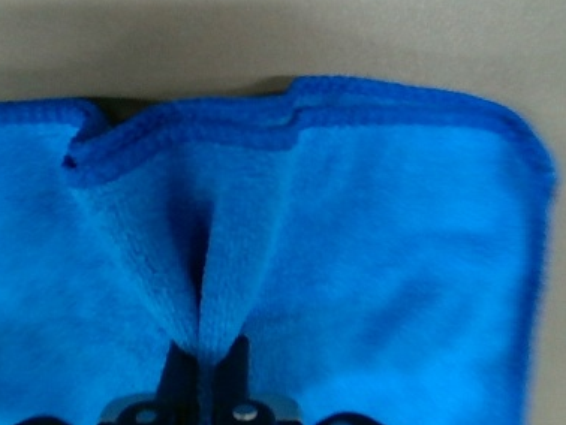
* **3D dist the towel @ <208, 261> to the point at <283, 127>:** 38 mm
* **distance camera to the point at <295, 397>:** 173 mm
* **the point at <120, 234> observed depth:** 142 mm
